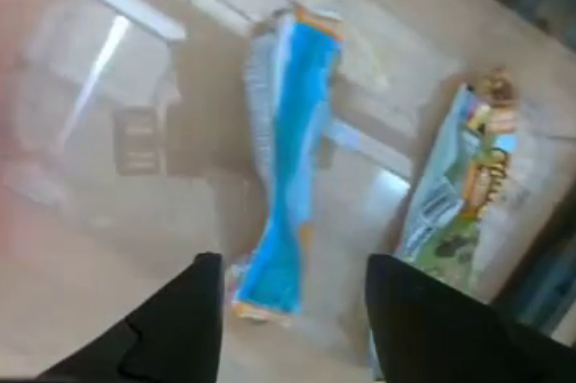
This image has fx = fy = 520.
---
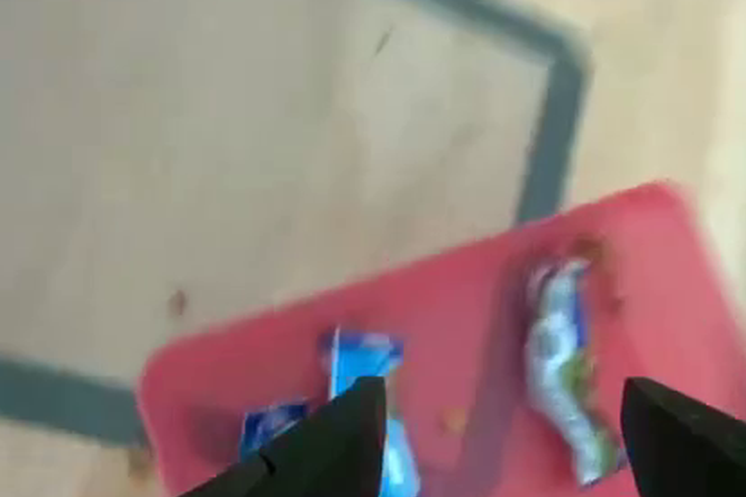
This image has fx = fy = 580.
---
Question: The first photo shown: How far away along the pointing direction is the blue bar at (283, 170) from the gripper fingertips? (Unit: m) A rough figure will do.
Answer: 0.10 m

